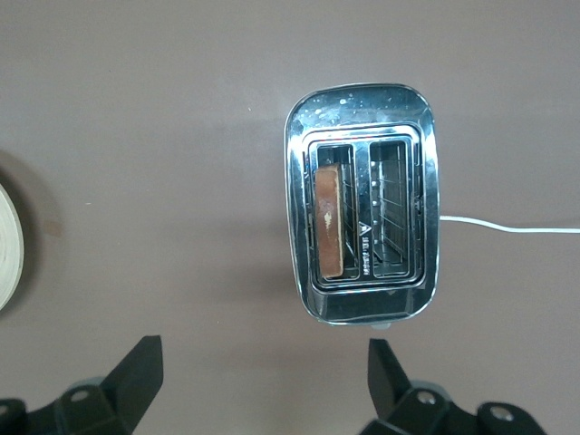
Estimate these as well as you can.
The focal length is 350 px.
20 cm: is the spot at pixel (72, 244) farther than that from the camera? Yes.
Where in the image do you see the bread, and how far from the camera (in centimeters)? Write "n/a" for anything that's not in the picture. (329, 223), 31.2 cm
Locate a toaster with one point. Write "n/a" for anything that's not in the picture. (362, 136)
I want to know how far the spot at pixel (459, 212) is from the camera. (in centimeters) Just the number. 53.9
